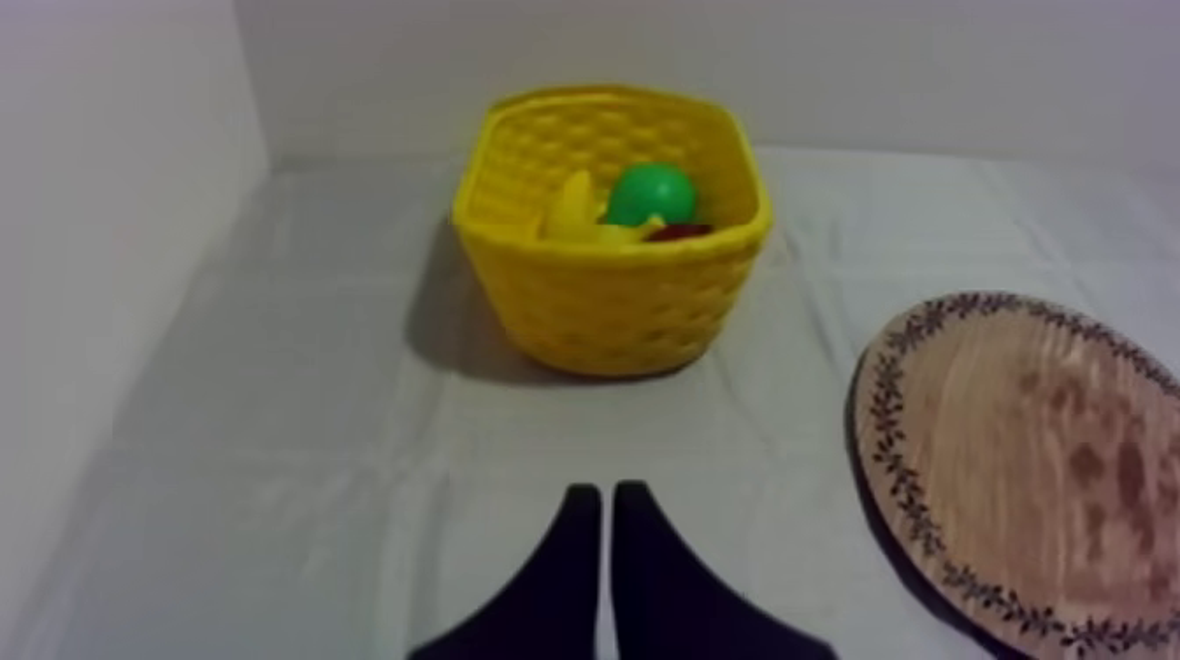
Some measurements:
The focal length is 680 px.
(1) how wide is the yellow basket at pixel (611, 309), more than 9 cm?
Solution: Yes.
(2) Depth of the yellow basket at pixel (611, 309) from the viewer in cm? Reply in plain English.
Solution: 37.0 cm or so.
